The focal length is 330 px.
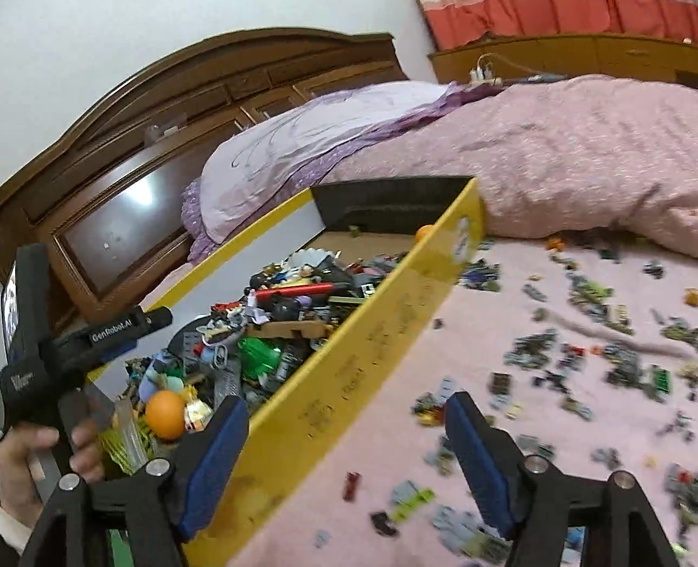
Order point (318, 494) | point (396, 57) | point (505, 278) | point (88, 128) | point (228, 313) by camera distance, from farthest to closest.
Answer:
point (396, 57) > point (88, 128) > point (505, 278) > point (228, 313) > point (318, 494)

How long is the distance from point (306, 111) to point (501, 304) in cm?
62.1

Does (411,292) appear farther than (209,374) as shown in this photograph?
Yes

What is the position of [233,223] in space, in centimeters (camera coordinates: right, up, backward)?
(-24.9, 13.4, -68.5)

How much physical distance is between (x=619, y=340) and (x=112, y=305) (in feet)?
3.054

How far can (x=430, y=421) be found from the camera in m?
0.227

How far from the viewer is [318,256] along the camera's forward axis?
1.307ft

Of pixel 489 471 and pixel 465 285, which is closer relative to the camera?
pixel 489 471

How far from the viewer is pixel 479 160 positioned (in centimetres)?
42.0

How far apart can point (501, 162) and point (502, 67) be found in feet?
5.517

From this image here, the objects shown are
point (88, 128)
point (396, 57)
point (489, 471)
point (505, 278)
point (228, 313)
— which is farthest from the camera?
point (396, 57)

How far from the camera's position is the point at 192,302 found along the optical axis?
45.2cm

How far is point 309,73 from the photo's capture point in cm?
122.9

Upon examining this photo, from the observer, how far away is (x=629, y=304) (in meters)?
0.240

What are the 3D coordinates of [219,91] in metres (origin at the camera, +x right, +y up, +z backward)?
(-0.450, 0.687, -0.970)

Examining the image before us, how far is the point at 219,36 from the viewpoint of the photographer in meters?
0.891

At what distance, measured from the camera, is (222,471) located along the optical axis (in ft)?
0.272

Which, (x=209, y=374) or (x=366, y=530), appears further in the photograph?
(x=209, y=374)

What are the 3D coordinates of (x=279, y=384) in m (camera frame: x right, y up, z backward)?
(-0.050, -0.071, -0.227)

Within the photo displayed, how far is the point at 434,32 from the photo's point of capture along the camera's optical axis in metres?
1.834

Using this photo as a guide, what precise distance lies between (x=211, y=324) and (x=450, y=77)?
236.0 cm

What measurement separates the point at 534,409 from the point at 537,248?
23.5 centimetres

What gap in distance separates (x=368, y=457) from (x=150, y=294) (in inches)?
27.46
